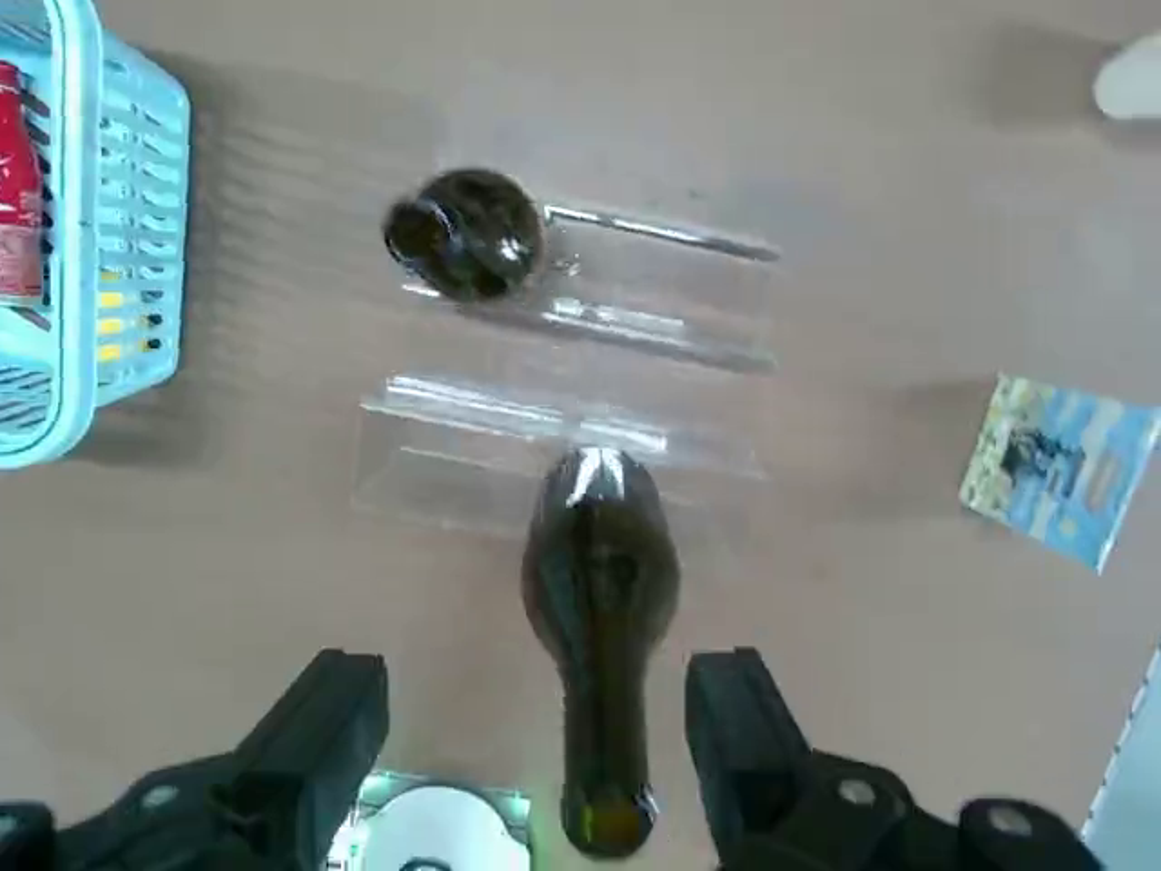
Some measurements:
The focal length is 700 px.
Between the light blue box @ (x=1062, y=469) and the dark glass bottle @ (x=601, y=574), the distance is 42.6 cm.
